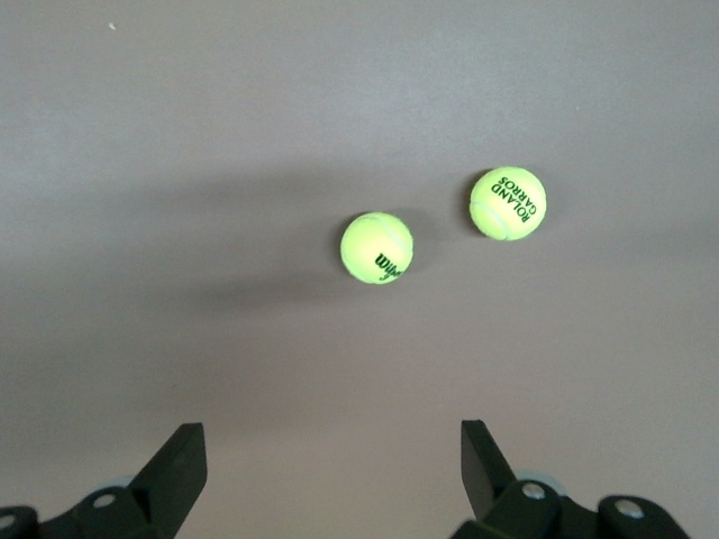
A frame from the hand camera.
Work out how far the spot at pixel (328, 183) is from the camera's viewpoint. 42.7 centimetres
How far does the camera sit from the spot at pixel (689, 453)? 52.7 centimetres
Out of the dark logo near (387, 267) and the spot at pixel (618, 357), which one is the farther away? the spot at pixel (618, 357)
